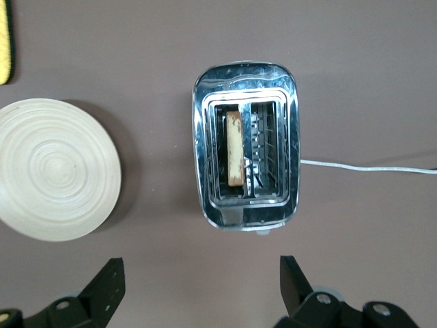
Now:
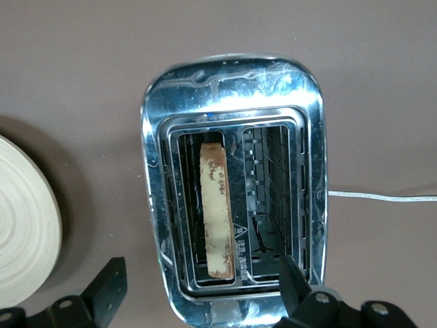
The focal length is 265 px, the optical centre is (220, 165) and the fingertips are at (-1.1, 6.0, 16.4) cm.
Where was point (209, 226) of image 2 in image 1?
[232, 148]
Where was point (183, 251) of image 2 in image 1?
[213, 176]
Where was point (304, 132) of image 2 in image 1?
[285, 105]
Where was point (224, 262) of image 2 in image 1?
[239, 170]
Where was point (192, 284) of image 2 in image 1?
[218, 197]
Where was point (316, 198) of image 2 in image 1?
[293, 145]
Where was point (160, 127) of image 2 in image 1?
[204, 100]
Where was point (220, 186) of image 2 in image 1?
[238, 128]
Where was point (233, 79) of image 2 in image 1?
[246, 74]
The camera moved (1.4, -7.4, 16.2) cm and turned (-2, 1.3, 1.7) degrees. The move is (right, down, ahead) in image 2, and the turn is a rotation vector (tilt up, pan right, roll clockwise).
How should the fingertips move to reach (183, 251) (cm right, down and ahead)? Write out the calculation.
Same point in image 1: (213, 176)
Lens distortion: small
With the camera's turn undone = (213, 176) rotated by (2, -1.3, -1.7) degrees = (207, 167)
Parallax in y = 167 - 251 = -84 px
Pixels from centre = 167 - 165 = 2 px
Depth = (focal length * move down - pixels from centre * move ahead) / parallax = (265 * (-7.4) - 2 * 16.2) / (-84) = (-1961 - 32.4) / (-84) = -1993.4 / (-84) = 23.7 cm
Right of the camera = (x - centre x) * depth / focal length = (183 - 220) * 23.7 / 265 = -3.3 cm
Down from the camera = (y - centre y) * depth / focal length = (251 - 165) * 23.7 / 265 = 7.7 cm
Offset = (right, down, depth) - fingertips = (-3.3, 7.7, 23.7) - (-1.1, 6.0, 16.4) = (-2.2, 1.7, 7.3) cm
Is that point where the fingertips would close? no
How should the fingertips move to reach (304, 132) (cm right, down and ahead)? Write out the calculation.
Same point in image 1: (285, 105)
Lens distortion: small
With the camera's turn undone = (285, 105) rotated by (2, -1.3, -1.7) degrees = (277, 94)
Parallax in y = 94 - 132 = -38 px
Pixels from centre = 94 - 165 = -71 px
Depth = (focal length * move down - pixels from centre * move ahead) / parallax = (265 * (-7.4) - (-71) * 16.2) / (-38) = (-1961 - (-1150.2)) / (-38) = -810.8 / (-38) = 21.3 cm
Right of the camera = (x - centre x) * depth / focal length = (304 - 220) * 21.3 / 265 = 6.8 cm
Down from the camera = (y - centre y) * depth / focal length = (132 - 165) * 21.3 / 265 = -2.7 cm
Offset = (right, down, depth) - fingertips = (6.8, -2.7, 21.3) - (-1.1, 6.0, 16.4) = (7.9, -8.7, 4.9) cm
Is that point where the fingertips would close? no
